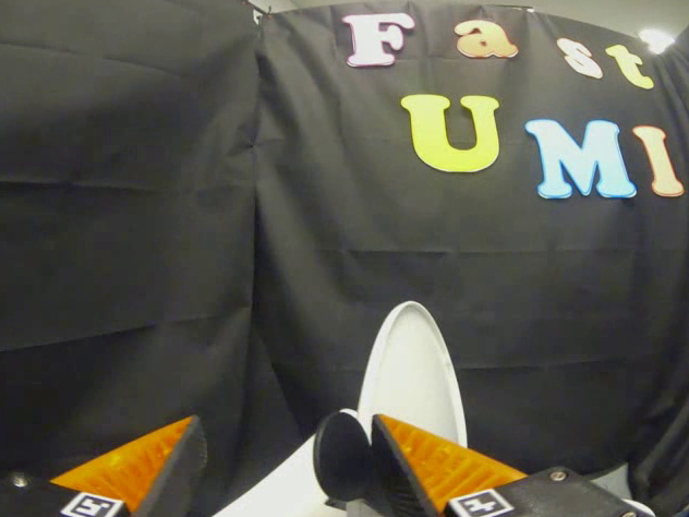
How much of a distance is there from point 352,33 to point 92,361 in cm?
143.8

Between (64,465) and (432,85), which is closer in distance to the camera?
(64,465)

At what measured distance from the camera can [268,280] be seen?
1034 millimetres

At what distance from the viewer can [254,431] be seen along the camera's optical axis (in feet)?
3.186

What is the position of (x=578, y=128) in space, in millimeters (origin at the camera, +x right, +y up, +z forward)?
(803, 503, 939)

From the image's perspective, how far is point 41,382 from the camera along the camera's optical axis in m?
0.457

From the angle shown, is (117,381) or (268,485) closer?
(268,485)

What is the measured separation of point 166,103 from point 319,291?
0.732 metres

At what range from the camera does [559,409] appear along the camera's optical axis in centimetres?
88.7

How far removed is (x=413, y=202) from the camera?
3.316 ft

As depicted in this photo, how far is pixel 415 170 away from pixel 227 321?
2.387 ft

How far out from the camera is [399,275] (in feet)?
3.284

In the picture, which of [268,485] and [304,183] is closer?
[268,485]

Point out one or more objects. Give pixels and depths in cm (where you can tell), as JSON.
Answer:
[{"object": "toilet lid", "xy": [414, 373]}, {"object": "small dark rounded knob", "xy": [342, 455]}, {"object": "dark cloth wall", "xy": [24, 193], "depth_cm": 44.9}]

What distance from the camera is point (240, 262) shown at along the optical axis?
95.9 cm

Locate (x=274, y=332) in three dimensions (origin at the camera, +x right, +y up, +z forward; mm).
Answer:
(-208, -253, 1036)

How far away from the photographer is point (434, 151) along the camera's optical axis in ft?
3.347

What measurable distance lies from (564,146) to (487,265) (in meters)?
0.533
